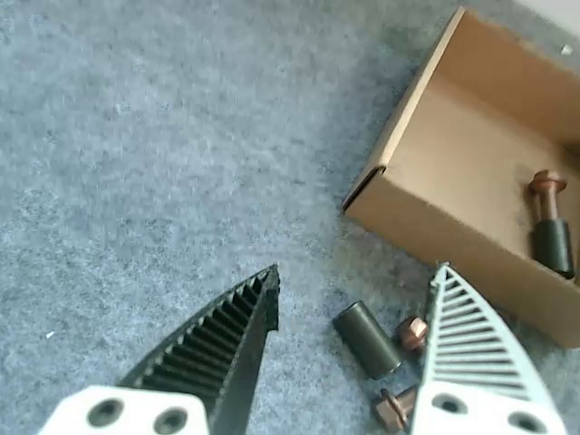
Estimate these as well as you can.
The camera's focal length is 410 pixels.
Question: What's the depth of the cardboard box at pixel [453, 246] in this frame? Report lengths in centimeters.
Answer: 20.4 cm

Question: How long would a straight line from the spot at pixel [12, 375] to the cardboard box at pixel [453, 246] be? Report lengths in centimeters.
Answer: 20.1 cm

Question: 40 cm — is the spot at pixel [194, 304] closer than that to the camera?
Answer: yes

